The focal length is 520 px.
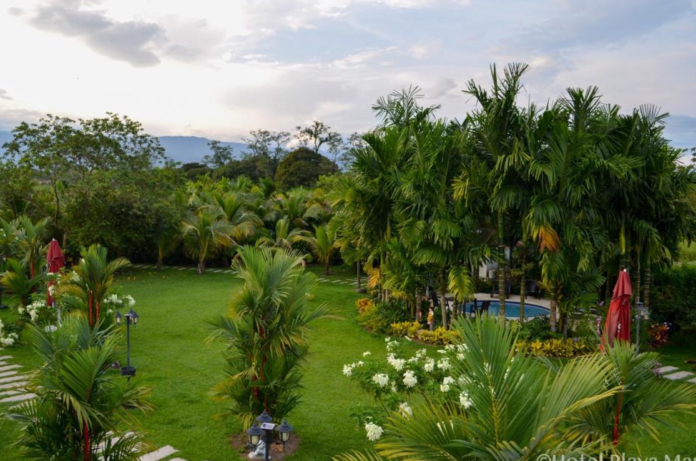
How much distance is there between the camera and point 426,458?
2411mm

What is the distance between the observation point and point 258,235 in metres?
21.5

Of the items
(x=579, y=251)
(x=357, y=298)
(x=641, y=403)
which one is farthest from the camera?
(x=357, y=298)

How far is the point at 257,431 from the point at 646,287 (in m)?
9.63

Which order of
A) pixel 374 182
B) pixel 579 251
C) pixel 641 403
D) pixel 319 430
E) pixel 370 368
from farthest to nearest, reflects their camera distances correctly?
pixel 374 182, pixel 579 251, pixel 319 430, pixel 370 368, pixel 641 403

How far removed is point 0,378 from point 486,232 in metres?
9.37

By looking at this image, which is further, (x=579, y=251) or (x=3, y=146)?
(x=3, y=146)

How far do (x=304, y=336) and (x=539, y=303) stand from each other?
10912 millimetres

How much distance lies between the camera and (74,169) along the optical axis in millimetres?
17483

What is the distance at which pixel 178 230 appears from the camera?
65.2ft

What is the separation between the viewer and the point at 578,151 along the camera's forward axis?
9305 millimetres

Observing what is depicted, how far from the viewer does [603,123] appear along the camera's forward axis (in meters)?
10.2

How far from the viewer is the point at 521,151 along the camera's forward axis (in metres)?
9.52

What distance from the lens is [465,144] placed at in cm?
1027

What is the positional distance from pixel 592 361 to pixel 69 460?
4084mm

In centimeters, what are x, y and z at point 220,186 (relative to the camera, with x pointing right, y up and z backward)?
(-614, 211, -2475)

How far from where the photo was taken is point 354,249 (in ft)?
47.8

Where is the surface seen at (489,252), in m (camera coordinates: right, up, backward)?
(2.73, -0.41, -10.16)

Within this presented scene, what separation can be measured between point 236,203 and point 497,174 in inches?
543

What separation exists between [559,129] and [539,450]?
814cm

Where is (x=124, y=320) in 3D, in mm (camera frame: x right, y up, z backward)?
(-5102, -2044, -11721)

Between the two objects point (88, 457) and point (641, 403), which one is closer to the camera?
point (641, 403)
